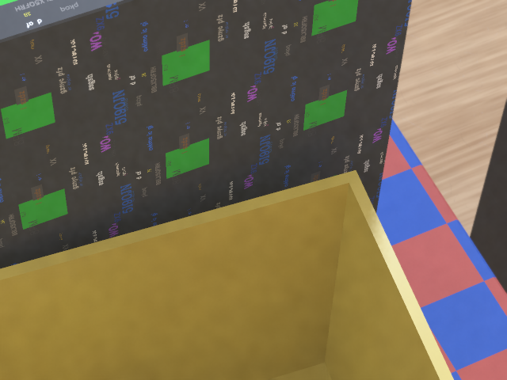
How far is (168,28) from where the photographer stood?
1.883ft

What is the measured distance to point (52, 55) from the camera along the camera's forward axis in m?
0.558

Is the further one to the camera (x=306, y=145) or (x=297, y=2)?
(x=306, y=145)

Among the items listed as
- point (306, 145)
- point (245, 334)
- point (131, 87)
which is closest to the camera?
point (131, 87)

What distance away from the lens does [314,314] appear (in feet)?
2.472

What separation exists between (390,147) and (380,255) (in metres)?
0.245

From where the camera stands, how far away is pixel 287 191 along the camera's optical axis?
25.99 inches

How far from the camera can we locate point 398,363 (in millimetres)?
665

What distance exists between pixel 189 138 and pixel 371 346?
0.453 feet

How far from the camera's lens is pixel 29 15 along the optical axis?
21.52 inches

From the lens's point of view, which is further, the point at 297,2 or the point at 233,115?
the point at 233,115

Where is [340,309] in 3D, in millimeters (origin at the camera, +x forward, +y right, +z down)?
(739, 42, 57)

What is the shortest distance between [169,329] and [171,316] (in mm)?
12

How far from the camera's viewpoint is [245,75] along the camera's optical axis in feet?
2.032

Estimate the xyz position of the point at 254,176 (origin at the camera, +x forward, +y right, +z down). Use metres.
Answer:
(0.684, 0.001, -0.006)

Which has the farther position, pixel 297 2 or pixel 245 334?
pixel 245 334

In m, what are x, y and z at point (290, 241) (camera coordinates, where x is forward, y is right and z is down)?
(0.687, 0.016, 0.023)

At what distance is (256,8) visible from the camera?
0.587 m

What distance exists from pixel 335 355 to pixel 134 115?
0.219 meters

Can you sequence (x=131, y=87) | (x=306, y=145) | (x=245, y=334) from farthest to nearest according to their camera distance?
(x=245, y=334) → (x=306, y=145) → (x=131, y=87)

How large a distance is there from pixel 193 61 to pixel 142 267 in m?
0.108

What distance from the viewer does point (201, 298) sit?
0.702 metres

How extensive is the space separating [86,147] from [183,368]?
178mm
